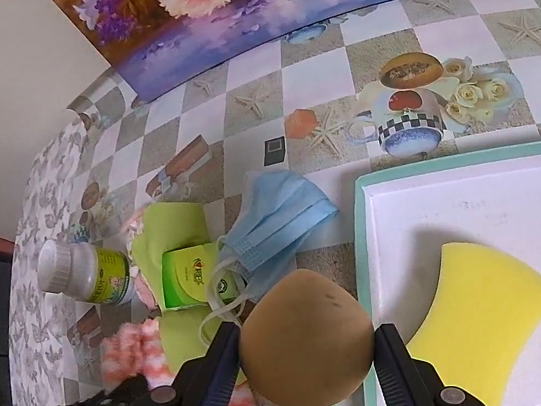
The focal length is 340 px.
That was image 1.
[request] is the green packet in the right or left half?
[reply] Left.
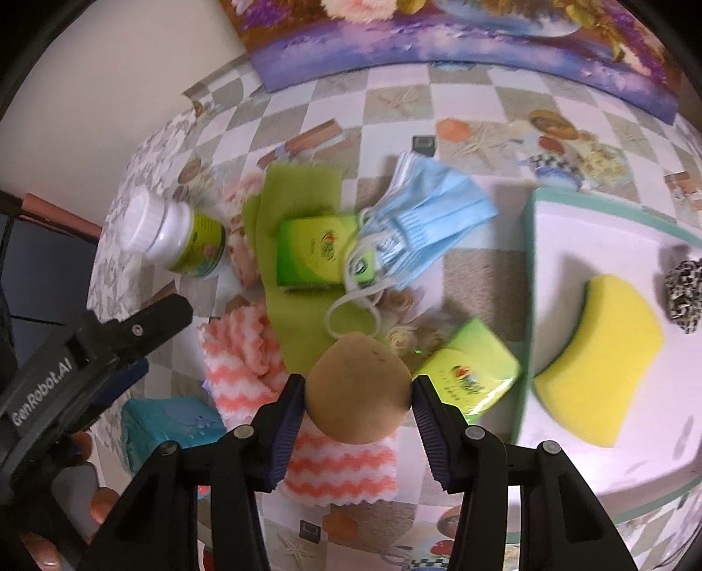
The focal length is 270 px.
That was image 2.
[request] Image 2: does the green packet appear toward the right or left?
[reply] Right.
